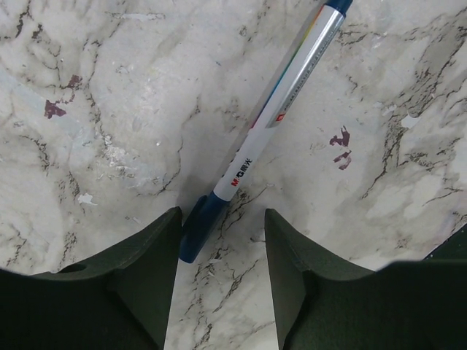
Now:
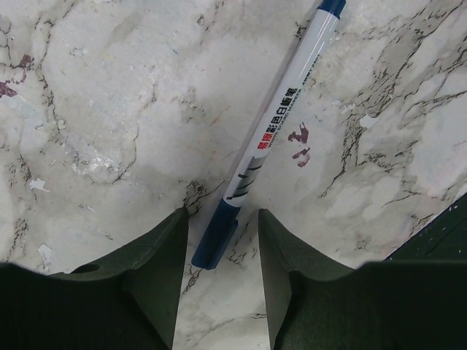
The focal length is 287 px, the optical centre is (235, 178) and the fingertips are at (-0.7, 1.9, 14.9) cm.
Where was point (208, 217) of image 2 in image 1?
[251, 223]
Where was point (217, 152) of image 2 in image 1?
[260, 159]
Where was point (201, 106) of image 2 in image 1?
[243, 115]
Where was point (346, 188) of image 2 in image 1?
[387, 188]
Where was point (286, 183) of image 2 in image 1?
[327, 186]
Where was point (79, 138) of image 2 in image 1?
[125, 153]
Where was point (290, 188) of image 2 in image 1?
[331, 191]
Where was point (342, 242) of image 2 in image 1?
[383, 241]
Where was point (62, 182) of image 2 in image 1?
[109, 196]
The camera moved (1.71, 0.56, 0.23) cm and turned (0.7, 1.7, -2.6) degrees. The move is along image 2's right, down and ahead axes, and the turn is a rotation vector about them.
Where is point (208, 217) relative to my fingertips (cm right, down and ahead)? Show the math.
Same point in image 1: (251, 223)
Lens distortion: small
Without the rotation = (251, 223) rotated by (-0.7, -1.7, 2.6) degrees = (240, 227)
Disparity in x = 240 - 208 = 32 px
Pixels from centre = 240 - 235 = 5 px
Depth = (focal length * move right - pixels from centre * move ahead) / disparity = (287 * 1.71 - 5 * 0.23) / 32 = (490.77 - 1.15) / 32 = 489.62 / 32 = 15.3 cm
Right of the camera = (x - centre x) * depth / focal length = (208 - 235) * 15.3 / 287 = -1.4 cm
Down from the camera = (y - centre y) * depth / focal length = (217 - 178) * 15.3 / 287 = 2.1 cm
Offset = (right, down, depth) - fingertips = (-1.4, 2.1, 15.3) - (-0.7, 1.9, 14.9) = (-0.7, 0.2, 0.4) cm
Would closing now pinch that exact spot? yes
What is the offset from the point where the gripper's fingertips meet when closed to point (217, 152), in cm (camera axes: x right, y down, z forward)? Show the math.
Same point in image 1: (260, 159)
Lens distortion: small
Without the rotation = (260, 159) rotated by (-0.7, -1.7, 2.6) degrees = (252, 164)
Disparity in x = 252 - 217 = 35 px
Pixels from centre = 252 - 235 = 17 px
Depth = (focal length * move right - pixels from centre * move ahead) / disparity = (287 * 1.71 - 17 * 0.23) / 35 = (490.77 - 3.91) / 35 = 486.86 / 35 = 13.9 cm
Right of the camera = (x - centre x) * depth / focal length = (217 - 235) * 13.9 / 287 = -0.9 cm
Down from the camera = (y - centre y) * depth / focal length = (152 - 178) * 13.9 / 287 = -1.3 cm
Offset = (right, down, depth) - fingertips = (-0.9, -1.3, 13.9) - (-0.7, 1.9, 14.9) = (-0.2, -3.2, -1.0) cm
Would closing now pinch that exact spot? no
